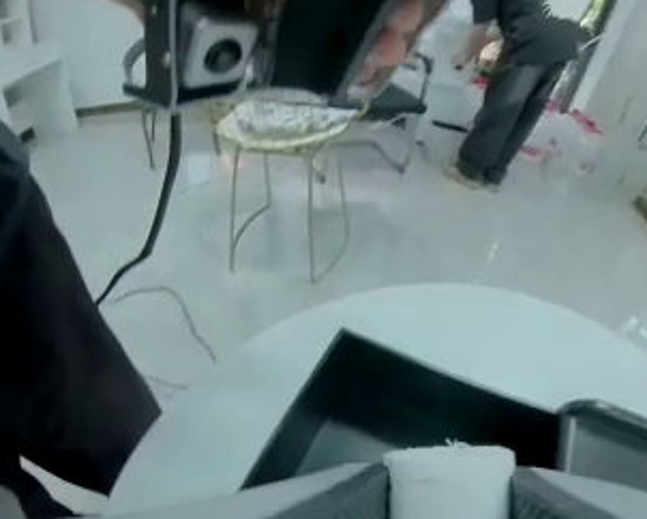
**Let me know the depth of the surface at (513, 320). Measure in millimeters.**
345 millimeters

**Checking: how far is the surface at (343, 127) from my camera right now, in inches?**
40.7 inches

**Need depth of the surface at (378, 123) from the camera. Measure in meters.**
2.310 meters

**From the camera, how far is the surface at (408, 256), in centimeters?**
135.3 centimeters

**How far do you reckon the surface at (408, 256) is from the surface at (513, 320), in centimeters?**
101.9 centimeters

